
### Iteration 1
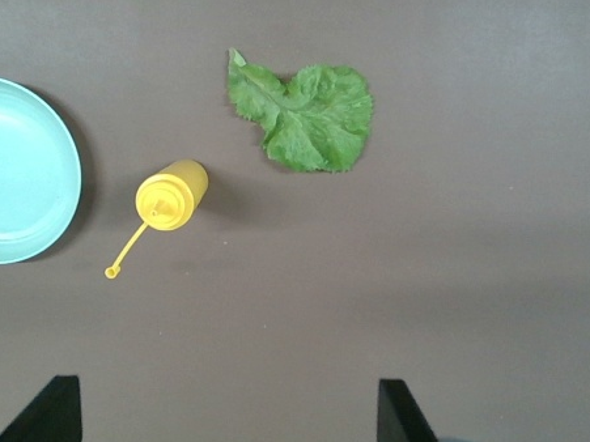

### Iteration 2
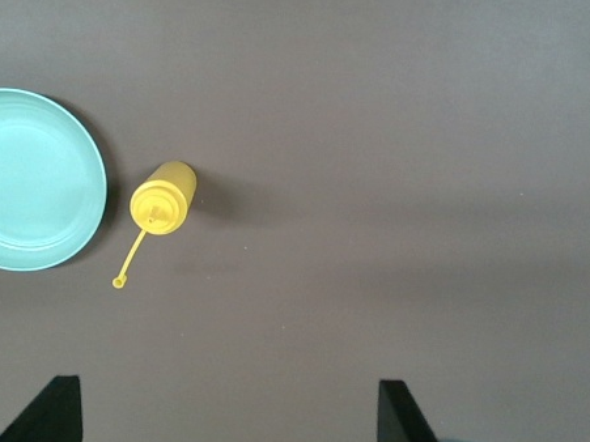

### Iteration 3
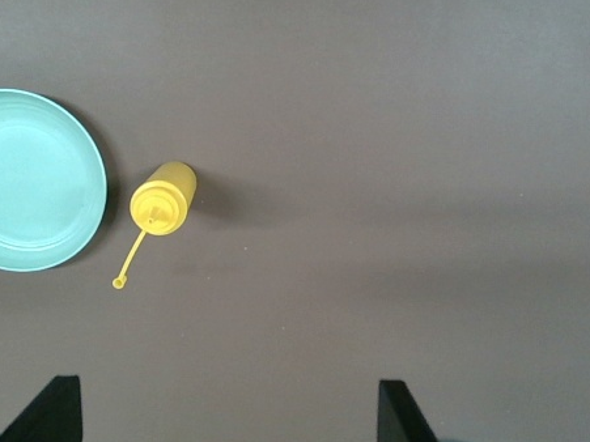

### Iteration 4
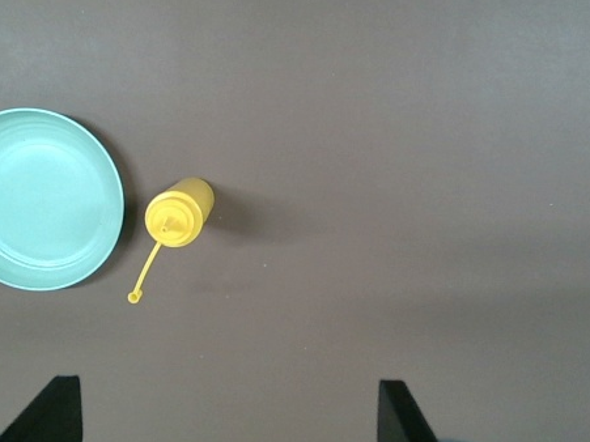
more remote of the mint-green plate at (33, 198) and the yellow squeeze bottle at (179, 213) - the mint-green plate
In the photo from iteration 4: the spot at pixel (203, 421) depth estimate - 61 centimetres
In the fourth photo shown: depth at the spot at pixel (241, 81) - 53 centimetres
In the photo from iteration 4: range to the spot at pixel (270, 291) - 58 centimetres
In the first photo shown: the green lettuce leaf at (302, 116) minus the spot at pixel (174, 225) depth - 12 centimetres
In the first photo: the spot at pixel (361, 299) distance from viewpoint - 59 centimetres
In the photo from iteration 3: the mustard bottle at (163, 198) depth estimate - 41 centimetres
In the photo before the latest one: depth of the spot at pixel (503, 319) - 63 centimetres
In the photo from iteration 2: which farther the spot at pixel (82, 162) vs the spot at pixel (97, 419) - the spot at pixel (97, 419)
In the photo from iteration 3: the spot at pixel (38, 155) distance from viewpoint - 54 centimetres
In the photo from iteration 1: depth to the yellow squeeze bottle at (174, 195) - 40 centimetres
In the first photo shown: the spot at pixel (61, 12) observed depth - 50 centimetres
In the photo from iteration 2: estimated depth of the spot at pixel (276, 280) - 60 centimetres
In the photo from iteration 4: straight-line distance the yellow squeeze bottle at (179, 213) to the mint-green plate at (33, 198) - 24 centimetres
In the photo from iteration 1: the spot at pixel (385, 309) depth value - 59 centimetres
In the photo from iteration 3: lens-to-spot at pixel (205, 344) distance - 61 centimetres
